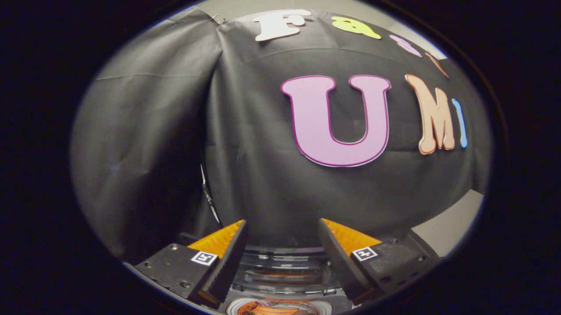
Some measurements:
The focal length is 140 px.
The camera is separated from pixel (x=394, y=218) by 358 mm.
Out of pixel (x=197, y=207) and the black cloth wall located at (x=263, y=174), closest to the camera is pixel (x=197, y=207).
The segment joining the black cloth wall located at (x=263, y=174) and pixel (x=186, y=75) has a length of 388 mm.
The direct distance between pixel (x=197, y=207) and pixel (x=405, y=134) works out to 630 mm.
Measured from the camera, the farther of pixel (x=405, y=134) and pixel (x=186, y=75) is pixel (x=405, y=134).
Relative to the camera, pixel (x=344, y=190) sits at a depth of 384 mm.
